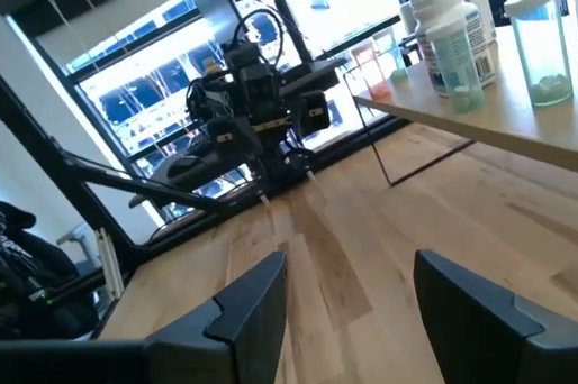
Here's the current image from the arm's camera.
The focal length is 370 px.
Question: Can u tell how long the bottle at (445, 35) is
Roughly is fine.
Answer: Roughly 3 inches at its longest.

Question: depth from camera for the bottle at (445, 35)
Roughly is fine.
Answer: The bottle at (445, 35) sits about 11 inches away.

